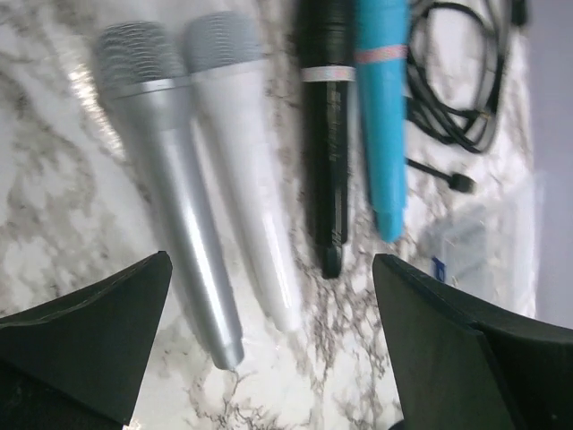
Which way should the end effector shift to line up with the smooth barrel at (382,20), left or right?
right
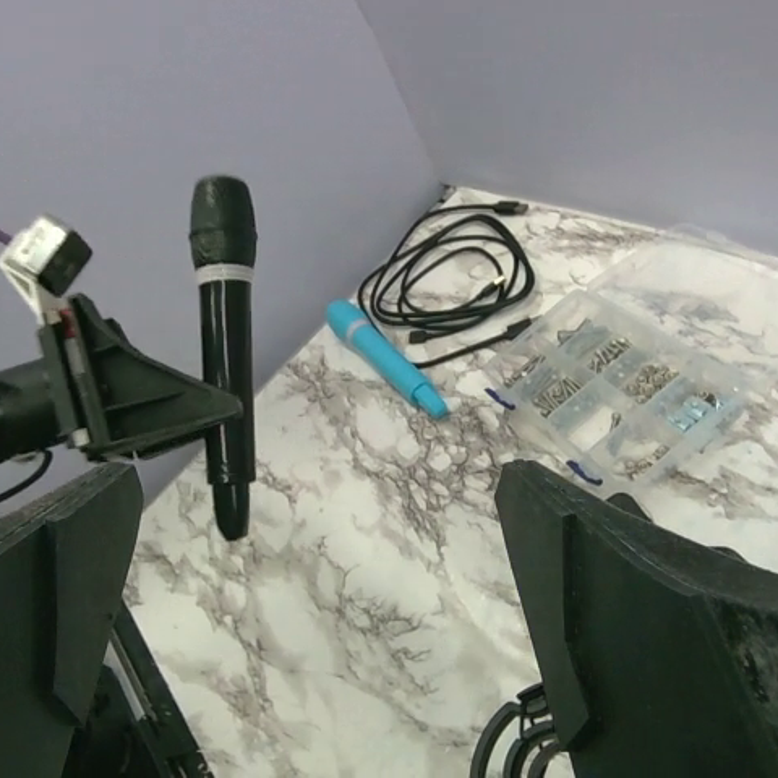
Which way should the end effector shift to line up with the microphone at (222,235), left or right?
left
